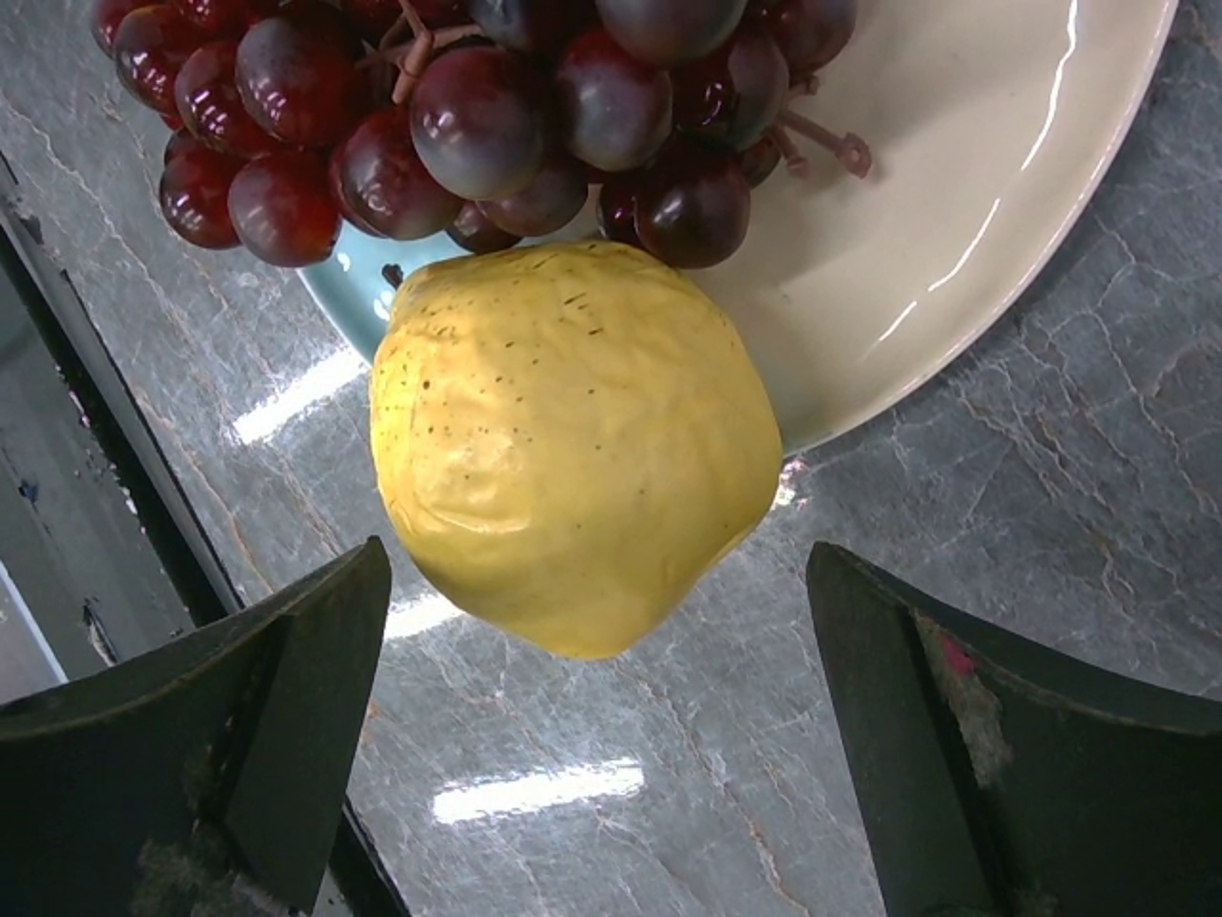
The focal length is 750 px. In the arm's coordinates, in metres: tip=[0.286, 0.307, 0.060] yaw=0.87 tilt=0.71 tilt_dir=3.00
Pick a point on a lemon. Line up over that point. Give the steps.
Lemon: at (579, 440)
Going straight down, the gripper lands at: (598, 564)
Error right in the image ≈ 0.011 m (as if seen from straight overhead; perspective puts the point's pixel left of the landing spot)
Error up in the image ≈ 0.034 m
Image right, in the arm's axes = (cos(yaw), sin(yaw)) = (cos(0.87), sin(0.87)) = (0.645, 0.764)
Image up, in the arm's axes = (-sin(yaw), cos(yaw)) = (-0.764, 0.645)
Move = error right × image right + error up × image up = 0.011 × (0.645, 0.764) + 0.034 × (-0.764, 0.645) = (-0.019, 0.030) m
Target = tip + move = (0.286, 0.307) + (-0.019, 0.030) = (0.267, 0.337) m
Length of the move = √((-0.019)² + 0.030²) = 0.036 m
Lined up already (within 0.02 m)? 0.036 ≥ 0.02, so no
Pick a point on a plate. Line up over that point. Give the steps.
Plate: at (995, 106)
Going straight down, the gripper lands at: (598, 564)
Error right in the image ≈ 0.062 m
Error up in the image ≈ 0.085 m
Image right, in the arm's axes = (cos(yaw), sin(yaw)) = (cos(0.87), sin(0.87)) = (0.645, 0.764)
Image up, in the arm's axes = (-sin(yaw), cos(yaw)) = (-0.764, 0.645)
Move = error right × image right + error up × image up = 0.062 × (0.645, 0.764) + 0.085 × (-0.764, 0.645) = (-0.025, 0.102) m
Target = tip + move = (0.286, 0.307) + (-0.025, 0.102) = (0.261, 0.409) m
Length of the move = √((-0.025)² + 0.102²) = 0.105 m
Lined up already (within 0.02 m)? 0.105 ≥ 0.02, so no
